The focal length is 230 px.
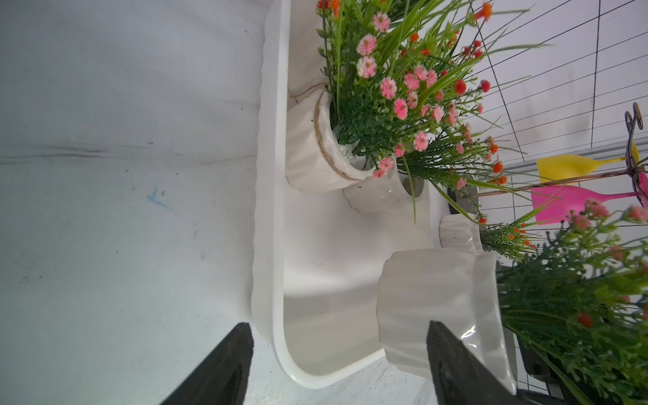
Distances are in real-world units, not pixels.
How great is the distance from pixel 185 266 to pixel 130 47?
15.2 cm

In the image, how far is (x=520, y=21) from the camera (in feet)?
1.343

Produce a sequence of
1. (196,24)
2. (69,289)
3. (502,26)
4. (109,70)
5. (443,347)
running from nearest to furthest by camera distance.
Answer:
(443,347) → (69,289) → (109,70) → (196,24) → (502,26)

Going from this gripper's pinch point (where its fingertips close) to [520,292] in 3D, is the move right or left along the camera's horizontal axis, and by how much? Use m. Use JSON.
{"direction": "right", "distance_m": 0.119}

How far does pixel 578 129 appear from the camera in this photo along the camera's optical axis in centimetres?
61.2

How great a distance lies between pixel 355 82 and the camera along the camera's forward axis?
146 mm

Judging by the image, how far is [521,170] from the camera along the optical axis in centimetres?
79.9

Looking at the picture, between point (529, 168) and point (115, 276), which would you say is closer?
point (115, 276)

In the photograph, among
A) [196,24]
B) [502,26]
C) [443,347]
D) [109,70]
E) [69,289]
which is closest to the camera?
[443,347]

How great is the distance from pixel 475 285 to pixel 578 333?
6.1 centimetres

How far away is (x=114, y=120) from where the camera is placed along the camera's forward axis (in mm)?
150

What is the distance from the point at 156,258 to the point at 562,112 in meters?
0.848

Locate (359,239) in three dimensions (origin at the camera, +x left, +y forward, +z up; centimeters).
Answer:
(-3.4, 32.3, -4.8)

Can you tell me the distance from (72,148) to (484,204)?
102.1 cm

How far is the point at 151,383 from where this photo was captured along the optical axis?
0.151 metres

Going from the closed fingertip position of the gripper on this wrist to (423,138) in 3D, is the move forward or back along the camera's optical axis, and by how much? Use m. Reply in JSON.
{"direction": "forward", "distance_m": 0.062}

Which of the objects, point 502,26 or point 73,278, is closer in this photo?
point 73,278

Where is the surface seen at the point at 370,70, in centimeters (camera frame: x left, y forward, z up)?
(-2.0, 12.9, 7.1)

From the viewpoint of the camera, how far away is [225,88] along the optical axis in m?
0.206

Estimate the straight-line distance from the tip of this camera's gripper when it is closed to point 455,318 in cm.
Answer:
8.0

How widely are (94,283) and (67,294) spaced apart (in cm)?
1.1

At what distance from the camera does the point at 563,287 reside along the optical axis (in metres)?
0.137

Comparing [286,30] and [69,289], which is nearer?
[69,289]

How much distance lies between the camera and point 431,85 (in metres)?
0.167

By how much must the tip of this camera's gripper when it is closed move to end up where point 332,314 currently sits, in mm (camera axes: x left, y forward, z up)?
(3, 179, -74)

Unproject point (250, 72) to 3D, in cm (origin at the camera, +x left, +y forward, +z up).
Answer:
(8.4, 22.6, 12.2)

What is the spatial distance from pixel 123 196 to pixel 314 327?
205mm
